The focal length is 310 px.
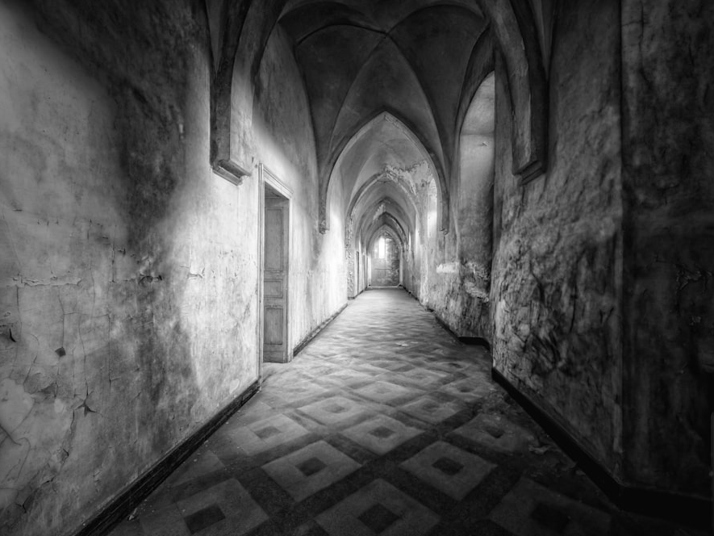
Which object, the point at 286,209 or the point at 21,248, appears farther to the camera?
the point at 286,209

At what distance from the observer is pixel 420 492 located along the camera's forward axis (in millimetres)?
1809

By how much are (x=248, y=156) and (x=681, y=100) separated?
327 cm

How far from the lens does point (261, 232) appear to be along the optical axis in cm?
381

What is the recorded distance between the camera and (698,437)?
61.0 inches

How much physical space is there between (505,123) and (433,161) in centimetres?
354

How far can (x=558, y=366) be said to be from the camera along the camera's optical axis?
7.80 feet

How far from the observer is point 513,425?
2.60 meters

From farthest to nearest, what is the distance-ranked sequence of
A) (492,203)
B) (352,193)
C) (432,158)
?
(352,193), (432,158), (492,203)

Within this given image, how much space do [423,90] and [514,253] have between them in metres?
4.42

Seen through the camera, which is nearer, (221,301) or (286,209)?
(221,301)

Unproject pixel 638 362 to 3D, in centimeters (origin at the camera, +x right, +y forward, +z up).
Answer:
(160, 167, -54)

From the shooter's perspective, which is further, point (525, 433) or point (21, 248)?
point (525, 433)

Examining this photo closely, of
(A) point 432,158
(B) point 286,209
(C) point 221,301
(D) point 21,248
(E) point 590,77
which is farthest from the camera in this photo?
(A) point 432,158

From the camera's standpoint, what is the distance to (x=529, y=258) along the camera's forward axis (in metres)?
2.97

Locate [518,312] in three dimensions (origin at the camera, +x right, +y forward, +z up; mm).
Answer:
(1721, 3174, -474)

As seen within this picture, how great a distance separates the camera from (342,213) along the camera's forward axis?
10614 mm

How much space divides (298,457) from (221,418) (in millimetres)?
944

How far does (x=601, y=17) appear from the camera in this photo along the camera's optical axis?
1.95 meters

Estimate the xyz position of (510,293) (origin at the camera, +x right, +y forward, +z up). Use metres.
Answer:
(1.75, 3.40, -0.29)

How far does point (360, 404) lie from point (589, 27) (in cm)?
358

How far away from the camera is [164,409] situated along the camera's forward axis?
212 cm

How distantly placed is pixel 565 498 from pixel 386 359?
3.00m
